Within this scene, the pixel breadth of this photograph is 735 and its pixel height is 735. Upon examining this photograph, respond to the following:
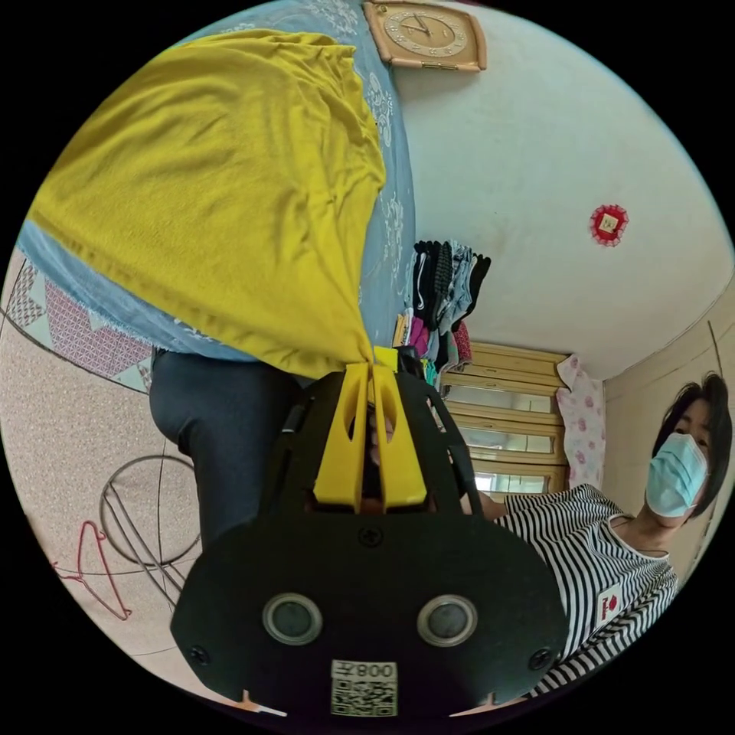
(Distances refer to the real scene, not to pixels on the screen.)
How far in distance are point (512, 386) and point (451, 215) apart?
5.316 feet

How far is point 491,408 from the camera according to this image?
1827mm

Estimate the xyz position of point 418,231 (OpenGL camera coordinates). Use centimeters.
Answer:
(28.2, 81.4, -106.8)

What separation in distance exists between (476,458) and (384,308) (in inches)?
72.10

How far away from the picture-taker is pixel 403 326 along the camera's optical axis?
2.747ft

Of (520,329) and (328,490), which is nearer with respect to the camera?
(328,490)

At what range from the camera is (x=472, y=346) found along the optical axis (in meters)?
2.027

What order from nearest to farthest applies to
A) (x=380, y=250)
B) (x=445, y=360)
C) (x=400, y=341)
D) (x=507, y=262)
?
(x=380, y=250)
(x=400, y=341)
(x=507, y=262)
(x=445, y=360)

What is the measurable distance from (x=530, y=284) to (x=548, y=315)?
444 mm

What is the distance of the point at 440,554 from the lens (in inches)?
1.64

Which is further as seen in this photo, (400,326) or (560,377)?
(560,377)

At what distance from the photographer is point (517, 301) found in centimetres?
137.0

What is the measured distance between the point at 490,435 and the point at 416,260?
5.664 ft

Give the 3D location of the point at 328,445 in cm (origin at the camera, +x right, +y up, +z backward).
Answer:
(-1.5, -2.7, -7.7)

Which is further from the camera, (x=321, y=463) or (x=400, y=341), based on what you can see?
(x=400, y=341)

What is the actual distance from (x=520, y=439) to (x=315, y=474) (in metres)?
2.318

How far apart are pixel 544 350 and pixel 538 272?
118.3cm

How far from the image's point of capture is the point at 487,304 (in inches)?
59.47

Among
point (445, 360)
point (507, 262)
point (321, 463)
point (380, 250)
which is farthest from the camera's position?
point (445, 360)

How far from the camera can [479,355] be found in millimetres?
1975

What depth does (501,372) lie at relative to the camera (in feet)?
6.138

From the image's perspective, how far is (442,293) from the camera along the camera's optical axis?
944 millimetres

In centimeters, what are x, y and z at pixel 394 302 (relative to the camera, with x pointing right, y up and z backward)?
(9.2, 25.7, -76.4)
